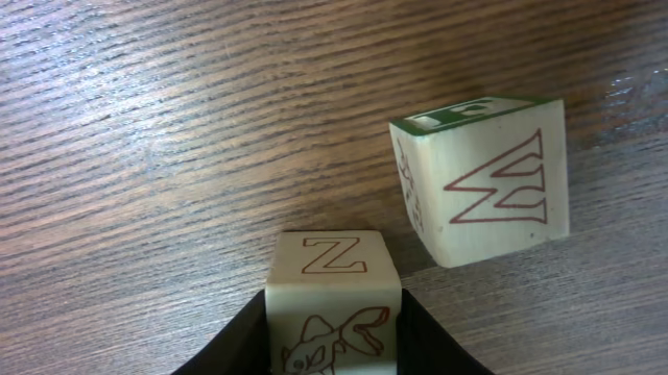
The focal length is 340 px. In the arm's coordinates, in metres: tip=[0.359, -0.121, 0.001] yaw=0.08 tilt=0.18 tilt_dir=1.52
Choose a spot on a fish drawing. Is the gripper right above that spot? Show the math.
Fish drawing: at (326, 342)
Spot straight below the gripper: (331, 308)
Offset right in the image ≈ -0.002 m
Offset up in the image ≈ 0.002 m
Image right, in the arm's axes = (cos(yaw), sin(yaw)) = (cos(0.08), sin(0.08)) = (0.997, 0.080)
Image up, in the arm's axes = (-sin(yaw), cos(yaw)) = (-0.080, 0.997)
Move = offset right × image right + offset up × image up = -0.002 × (0.997, 0.080) + 0.002 × (-0.080, 0.997) = (-0.002, 0.002) m
Target = tip + move = (0.359, -0.121) + (-0.002, 0.002) = (0.357, -0.119) m
Length of the move = √((-0.002)² + 0.002²) = 0.003 m
Lined up (within 0.02 m)? 0.003 < 0.02, so yes
